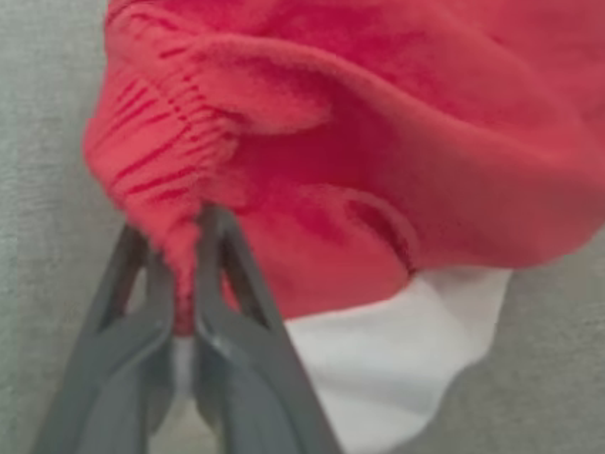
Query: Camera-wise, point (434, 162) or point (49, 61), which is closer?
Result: Closer: point (434, 162)
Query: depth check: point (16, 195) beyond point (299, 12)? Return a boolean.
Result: True
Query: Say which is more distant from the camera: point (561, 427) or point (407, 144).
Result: Point (561, 427), I'd say.
